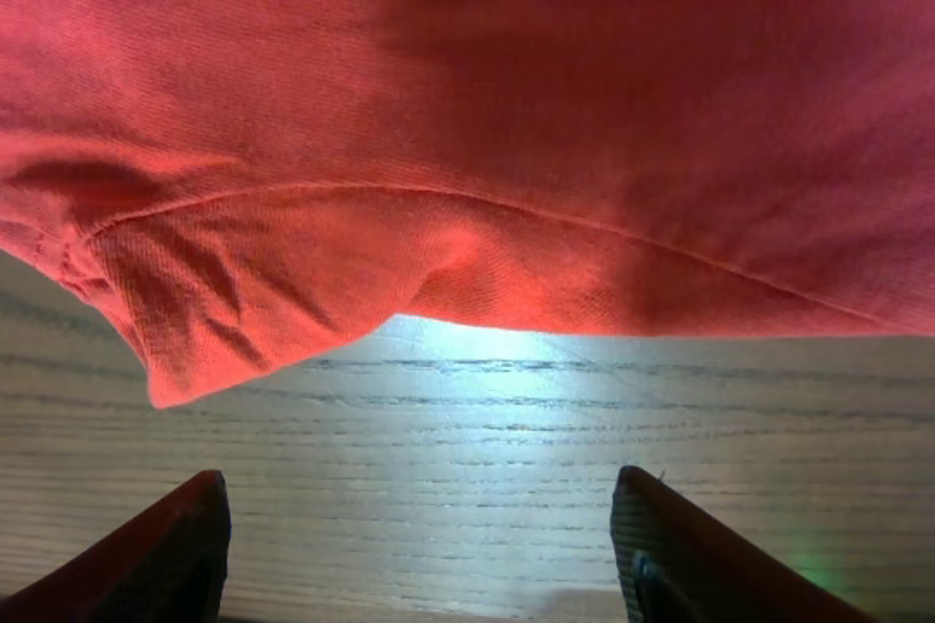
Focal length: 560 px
What lateral and vertical jog brings the TCP onto the line toward the red cloth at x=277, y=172 (centimeters)? Round it. Answer: Left: 3 centimeters, up: 5 centimeters.
Determine the axial distance between the fingertips and the red cloth. In centimeters, please. Round it. Answer: 4 centimeters.
